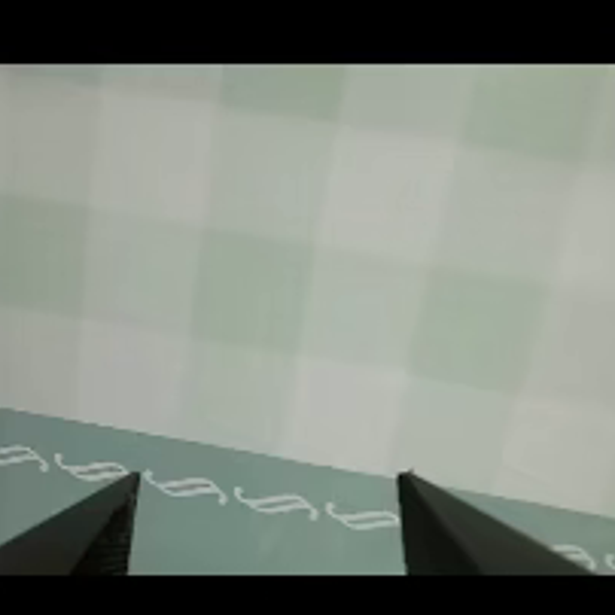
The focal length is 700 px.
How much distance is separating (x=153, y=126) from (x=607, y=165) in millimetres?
150

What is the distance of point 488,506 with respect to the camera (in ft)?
0.851

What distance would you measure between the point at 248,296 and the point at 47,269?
0.074 m

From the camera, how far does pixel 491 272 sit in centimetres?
24.5

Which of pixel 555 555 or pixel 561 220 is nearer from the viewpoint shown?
pixel 555 555

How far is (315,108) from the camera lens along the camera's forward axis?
0.777 ft

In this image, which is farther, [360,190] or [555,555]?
[360,190]

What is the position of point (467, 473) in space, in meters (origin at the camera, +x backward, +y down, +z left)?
(-0.257, 0.061, -0.059)

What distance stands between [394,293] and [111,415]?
115 mm

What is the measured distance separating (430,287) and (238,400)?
8.0 centimetres

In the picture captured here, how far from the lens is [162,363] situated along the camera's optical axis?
25.4 centimetres

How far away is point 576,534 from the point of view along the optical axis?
10.22 inches

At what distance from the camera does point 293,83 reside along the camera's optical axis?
0.772 feet

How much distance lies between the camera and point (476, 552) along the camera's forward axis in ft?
0.474

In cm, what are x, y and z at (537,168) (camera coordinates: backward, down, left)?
(-23.9, -4.5, -7.5)

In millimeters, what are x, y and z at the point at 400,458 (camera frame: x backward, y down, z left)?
(-257, 56, -34)

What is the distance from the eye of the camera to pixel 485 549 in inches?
5.64

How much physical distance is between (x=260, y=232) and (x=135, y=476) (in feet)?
0.317

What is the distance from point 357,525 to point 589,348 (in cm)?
10.4

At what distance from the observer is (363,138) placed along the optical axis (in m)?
0.238

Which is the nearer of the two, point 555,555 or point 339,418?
point 555,555
